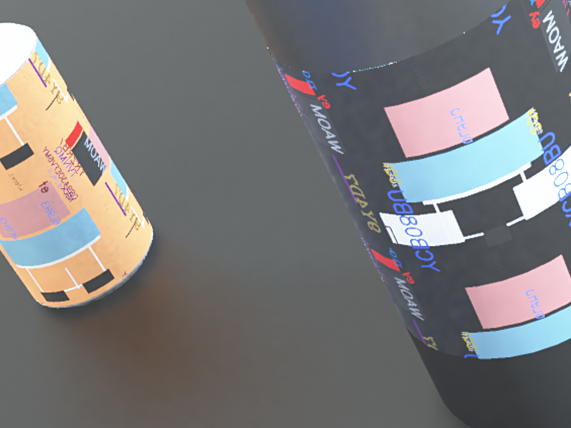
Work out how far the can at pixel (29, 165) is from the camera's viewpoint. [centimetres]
56.9 cm

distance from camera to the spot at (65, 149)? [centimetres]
57.8 cm

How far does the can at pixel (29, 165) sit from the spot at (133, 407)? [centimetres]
11.4 cm

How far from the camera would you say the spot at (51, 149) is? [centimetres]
57.2 cm

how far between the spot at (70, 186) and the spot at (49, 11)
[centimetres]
35.9 cm

